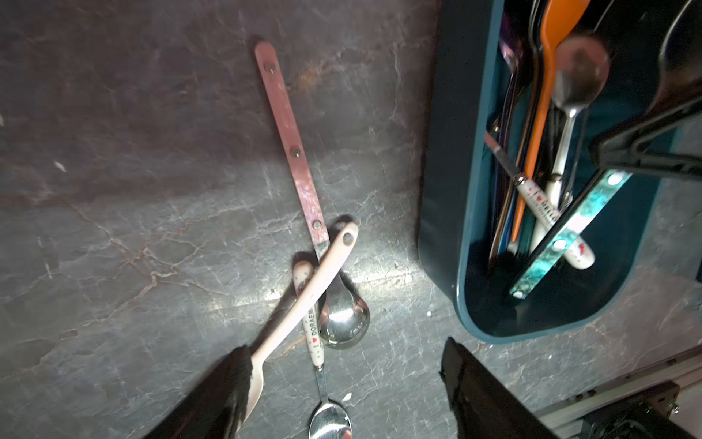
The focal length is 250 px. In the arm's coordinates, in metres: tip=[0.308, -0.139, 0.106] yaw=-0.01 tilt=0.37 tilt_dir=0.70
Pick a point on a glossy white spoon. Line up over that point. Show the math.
Glossy white spoon: at (304, 300)
Spot straight below the gripper: (316, 270)
Offset right in the image ~ -0.010 m
Offset up in the image ~ -0.018 m
Image right, in the arm's axes = (cos(yaw), sin(yaw)) = (cos(-0.01), sin(-0.01)) = (1.000, -0.010)
Image up, in the arm's axes = (-sin(yaw), cos(yaw)) = (0.010, 1.000)
Move = offset right * image right + offset up * image up = -0.010 * (1.000, -0.010) + (-0.018) * (0.010, 1.000) = (-0.010, -0.018) m
Goal = tip + move = (0.308, -0.139) + (-0.010, -0.018) = (0.298, -0.157) m
Length of the move = sqrt((-0.010)**2 + (-0.018)**2) = 0.021 m
Lined up before the move (within 0.02 m)? 0.021 >= 0.02, so no
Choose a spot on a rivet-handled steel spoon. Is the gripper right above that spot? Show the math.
Rivet-handled steel spoon: at (289, 152)
Spot straight below the gripper: (316, 270)
Offset right in the image ~ -0.014 m
Offset up in the image ~ 0.074 m
Image right, in the arm's axes = (cos(yaw), sin(yaw)) = (cos(-0.01), sin(-0.01)) = (1.000, -0.010)
Image up, in the arm's axes = (-sin(yaw), cos(yaw)) = (0.010, 1.000)
Move = offset right * image right + offset up * image up = -0.014 * (1.000, -0.010) + 0.074 * (0.010, 1.000) = (-0.013, 0.074) m
Goal = tip + move = (0.308, -0.139) + (-0.013, 0.074) = (0.295, -0.065) m
Length of the move = sqrt((-0.013)**2 + 0.074**2) = 0.075 m
Lined up (within 0.02 m)? 0.075 >= 0.02, so no
